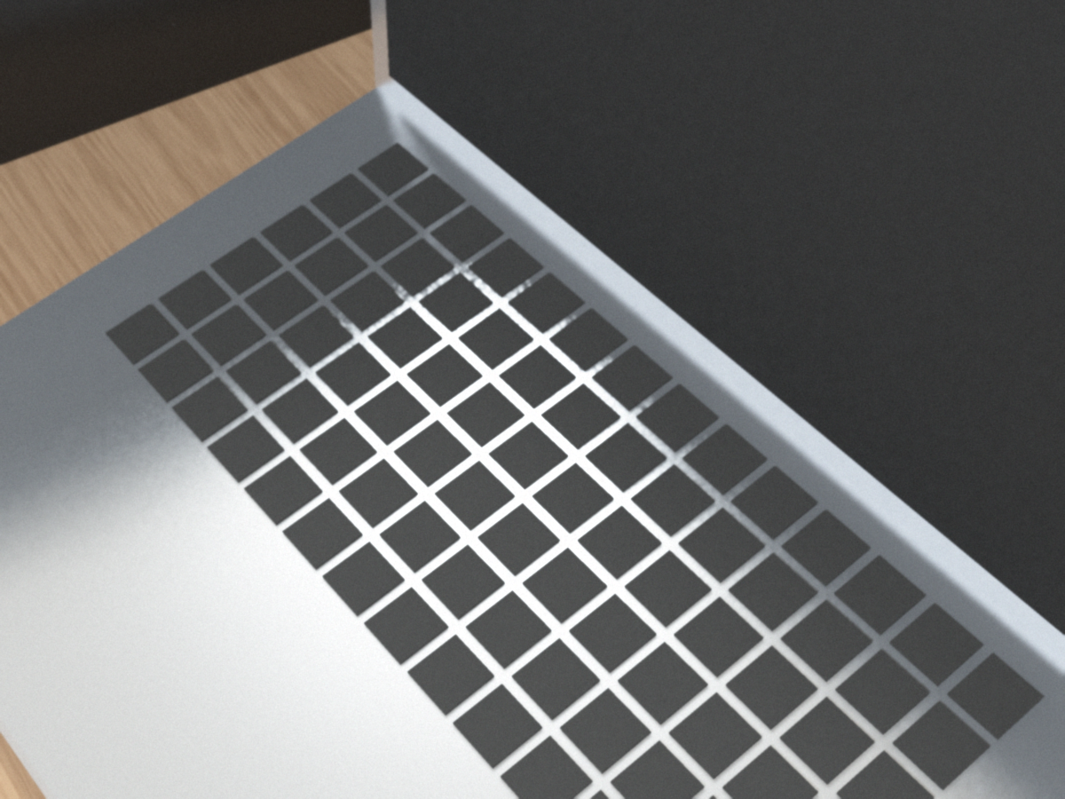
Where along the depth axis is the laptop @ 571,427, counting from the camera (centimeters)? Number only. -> 46.4
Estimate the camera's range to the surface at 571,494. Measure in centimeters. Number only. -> 45.1
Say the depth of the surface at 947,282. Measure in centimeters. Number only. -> 37.8
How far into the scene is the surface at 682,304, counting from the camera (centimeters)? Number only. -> 46.9
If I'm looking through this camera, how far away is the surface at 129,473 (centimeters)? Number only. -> 47.2
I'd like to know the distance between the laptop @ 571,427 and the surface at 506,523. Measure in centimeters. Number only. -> 3.5
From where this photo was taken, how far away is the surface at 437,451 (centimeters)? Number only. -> 46.4
